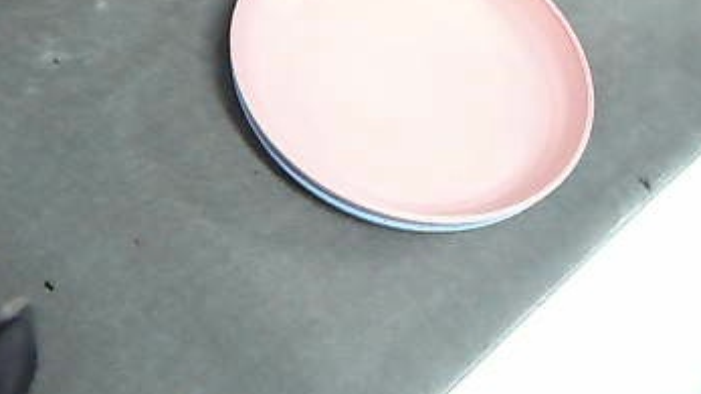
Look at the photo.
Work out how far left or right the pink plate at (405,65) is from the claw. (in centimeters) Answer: Right: 1.1 centimeters.
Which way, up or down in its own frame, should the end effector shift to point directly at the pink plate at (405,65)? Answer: Down.
